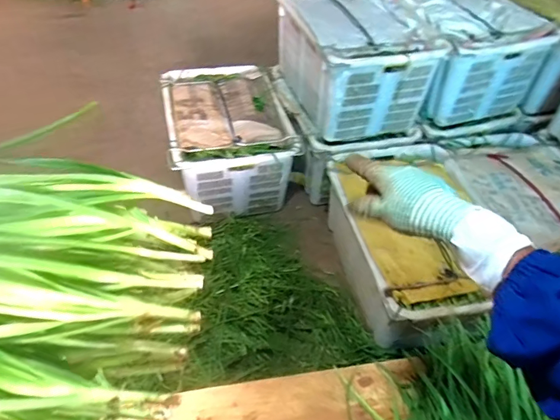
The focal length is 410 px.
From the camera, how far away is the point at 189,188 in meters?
1.59

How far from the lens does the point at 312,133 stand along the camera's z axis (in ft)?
5.51

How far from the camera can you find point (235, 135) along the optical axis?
1.62m

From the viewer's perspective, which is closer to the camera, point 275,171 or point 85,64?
point 275,171

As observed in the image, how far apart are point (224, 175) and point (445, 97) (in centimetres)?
97.1

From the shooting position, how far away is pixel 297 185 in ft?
6.29

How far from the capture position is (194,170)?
1548 mm

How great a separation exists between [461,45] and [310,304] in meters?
1.09

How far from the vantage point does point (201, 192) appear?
64.13 inches

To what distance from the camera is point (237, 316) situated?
1.34m

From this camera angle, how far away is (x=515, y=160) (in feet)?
5.70

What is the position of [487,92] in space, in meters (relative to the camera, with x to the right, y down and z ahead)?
(0.859, -0.486, 1.708)

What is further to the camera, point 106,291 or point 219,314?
point 219,314

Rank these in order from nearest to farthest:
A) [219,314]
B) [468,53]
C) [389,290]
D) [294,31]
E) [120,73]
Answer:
1. [389,290]
2. [219,314]
3. [468,53]
4. [294,31]
5. [120,73]

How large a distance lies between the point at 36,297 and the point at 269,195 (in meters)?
1.56

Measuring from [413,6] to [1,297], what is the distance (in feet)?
6.00

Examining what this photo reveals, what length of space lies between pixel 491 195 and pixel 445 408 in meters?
1.07

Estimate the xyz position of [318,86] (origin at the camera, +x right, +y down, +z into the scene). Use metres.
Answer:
(0.148, -0.478, 1.586)

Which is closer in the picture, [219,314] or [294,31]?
[219,314]

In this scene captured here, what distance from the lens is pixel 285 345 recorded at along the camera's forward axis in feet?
4.56

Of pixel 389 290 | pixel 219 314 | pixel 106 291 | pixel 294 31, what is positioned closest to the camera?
pixel 106 291

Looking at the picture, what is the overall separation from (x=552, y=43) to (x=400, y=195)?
1666 millimetres

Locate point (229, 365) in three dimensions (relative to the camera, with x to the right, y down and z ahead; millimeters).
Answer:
(-158, 481, 1283)
